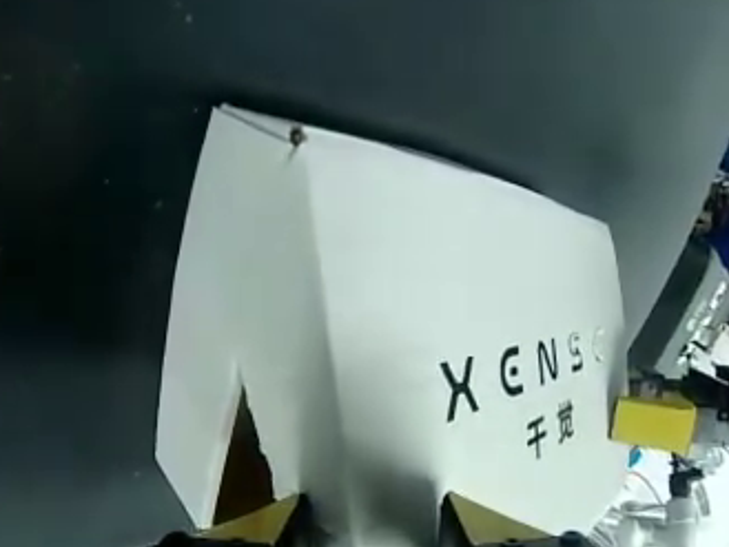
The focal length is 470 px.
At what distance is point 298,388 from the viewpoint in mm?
102

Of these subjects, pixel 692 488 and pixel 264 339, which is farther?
pixel 692 488

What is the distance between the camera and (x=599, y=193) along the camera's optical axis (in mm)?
297

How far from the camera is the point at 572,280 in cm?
19.2

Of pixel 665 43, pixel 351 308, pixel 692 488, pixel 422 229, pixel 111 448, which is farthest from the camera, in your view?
pixel 692 488

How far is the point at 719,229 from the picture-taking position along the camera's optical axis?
3.102m

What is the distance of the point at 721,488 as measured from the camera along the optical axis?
2.853 meters

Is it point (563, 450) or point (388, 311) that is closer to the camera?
point (388, 311)

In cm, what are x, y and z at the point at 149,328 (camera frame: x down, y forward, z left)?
(1.6, 14.1, 7.0)

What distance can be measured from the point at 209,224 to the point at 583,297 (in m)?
0.164

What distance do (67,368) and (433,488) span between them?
11.8 cm

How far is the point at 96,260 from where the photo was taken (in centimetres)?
12.0

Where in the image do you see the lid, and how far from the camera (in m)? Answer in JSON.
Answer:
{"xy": [402, 302], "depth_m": 0.111}

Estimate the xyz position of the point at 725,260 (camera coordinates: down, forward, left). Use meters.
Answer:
(-0.228, 3.067, -3.012)

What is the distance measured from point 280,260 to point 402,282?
0.030 m

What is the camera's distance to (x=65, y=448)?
0.442 ft

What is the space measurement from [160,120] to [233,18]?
3.5 centimetres

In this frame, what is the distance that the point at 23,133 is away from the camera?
0.298ft
